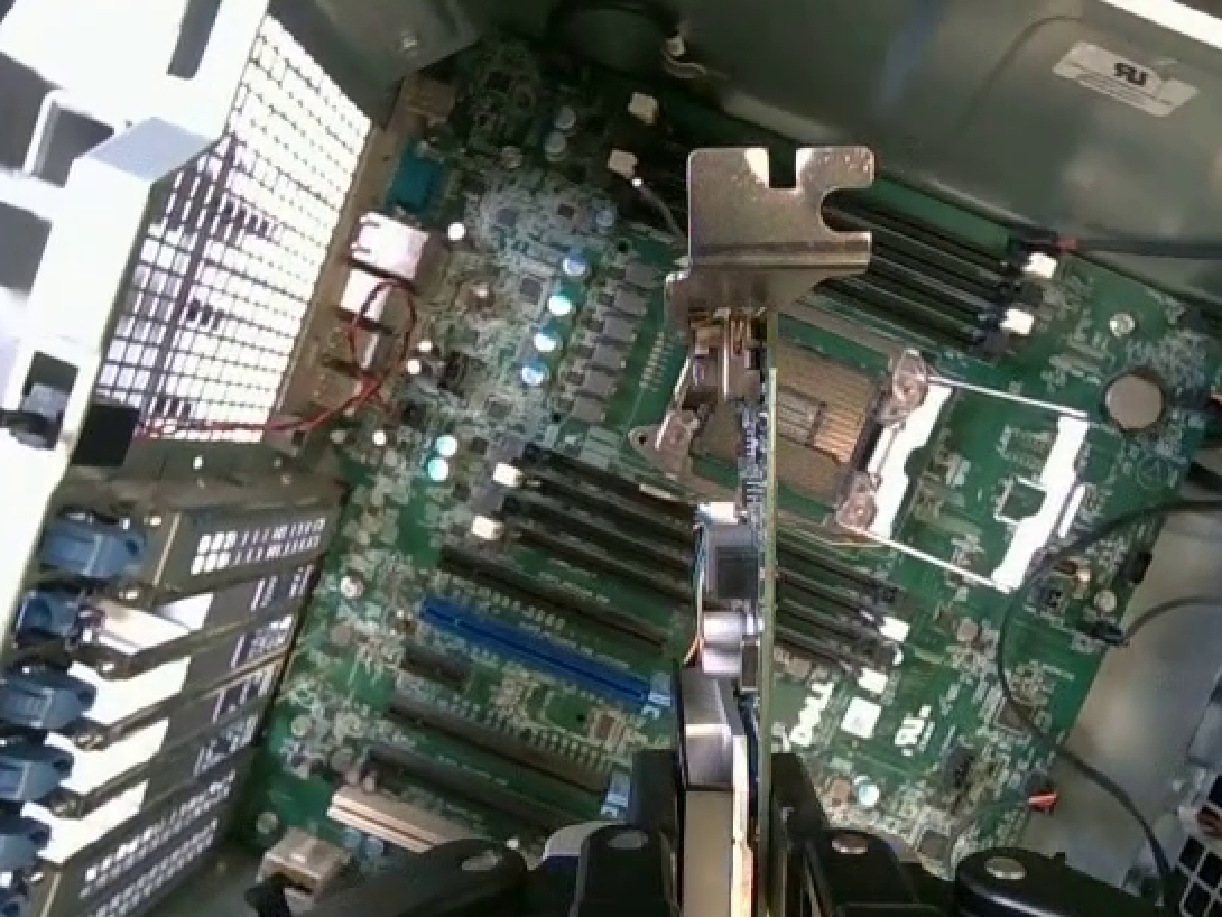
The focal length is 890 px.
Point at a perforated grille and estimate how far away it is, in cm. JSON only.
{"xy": [238, 205], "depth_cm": 22.8}
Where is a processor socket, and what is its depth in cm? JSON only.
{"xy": [824, 413], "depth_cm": 31.9}
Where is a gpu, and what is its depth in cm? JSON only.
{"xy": [758, 575], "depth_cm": 14.9}
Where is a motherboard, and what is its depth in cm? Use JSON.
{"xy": [498, 395], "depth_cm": 32.6}
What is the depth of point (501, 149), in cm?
31.9
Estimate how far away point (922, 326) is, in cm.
31.4
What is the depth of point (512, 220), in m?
0.32
